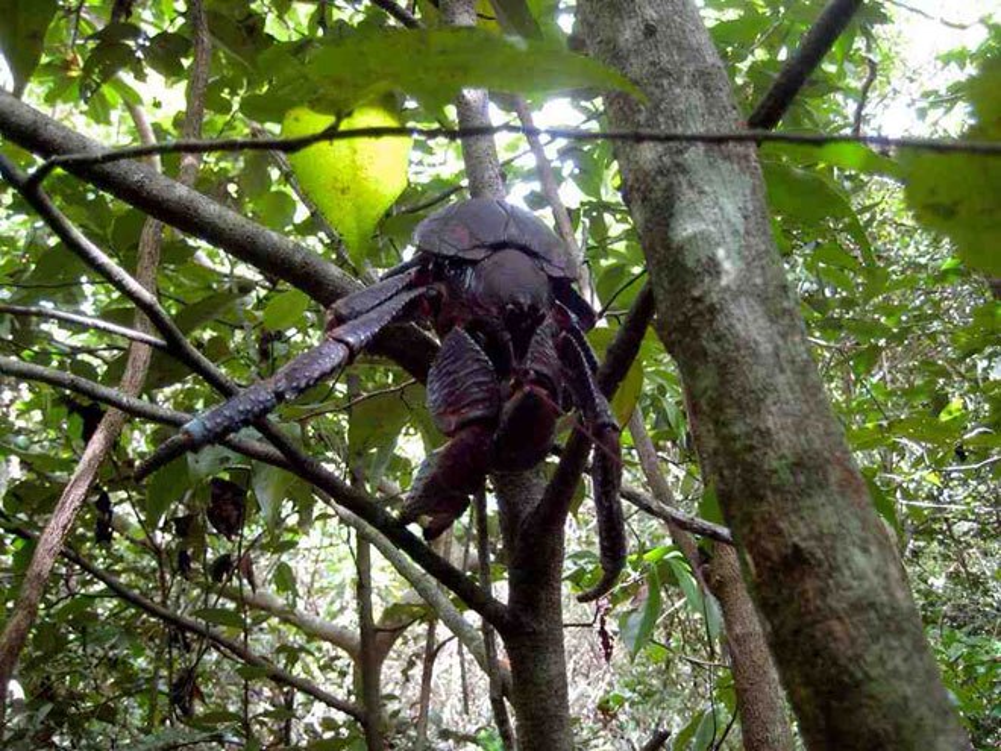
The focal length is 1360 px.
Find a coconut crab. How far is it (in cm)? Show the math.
Pixel: (473, 363)
Opposite edges: (331, 314), (610, 408)
Span in the image = sqrt((610 - 331)^2 + (408 - 314)^2) = 294 px
Real span: about 18.9 cm
Depth = focal length * real span / span in the image = 1360 * 18.9 / 294 = 87.4 cm
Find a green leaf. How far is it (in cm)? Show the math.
Pixel: (434, 72)
Opposite edges: (264, 65), (625, 78)
Span in the image = sqrt((625 - 264)^2 + (78 - 65)^2) = 361 px
Real span: about 15.5 cm
Depth = focal length * real span / span in the image = 1360 * 15.5 / 361 = 58.4 cm
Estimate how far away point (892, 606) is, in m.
0.566
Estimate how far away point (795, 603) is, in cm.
57.4
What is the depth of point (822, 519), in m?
0.581
